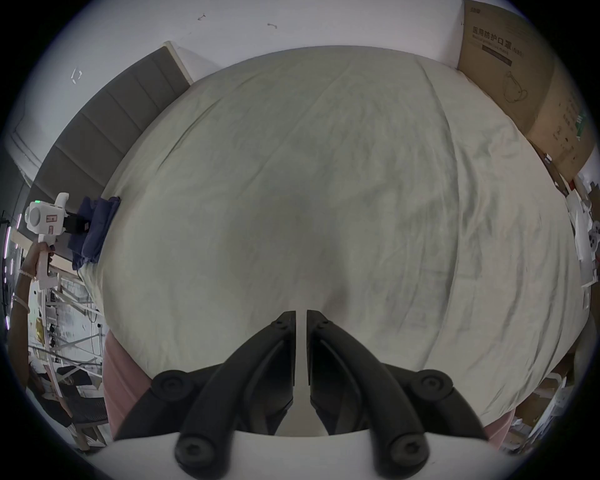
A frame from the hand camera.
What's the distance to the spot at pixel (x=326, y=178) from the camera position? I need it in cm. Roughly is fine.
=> approx. 17 cm
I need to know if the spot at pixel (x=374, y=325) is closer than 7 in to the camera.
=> yes
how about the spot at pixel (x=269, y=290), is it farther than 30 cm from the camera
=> no
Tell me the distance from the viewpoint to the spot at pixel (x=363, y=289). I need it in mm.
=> approx. 130 mm
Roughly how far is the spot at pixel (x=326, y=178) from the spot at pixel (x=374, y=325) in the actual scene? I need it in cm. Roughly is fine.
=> approx. 14 cm
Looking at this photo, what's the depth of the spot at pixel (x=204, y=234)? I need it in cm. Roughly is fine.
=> approx. 18 cm
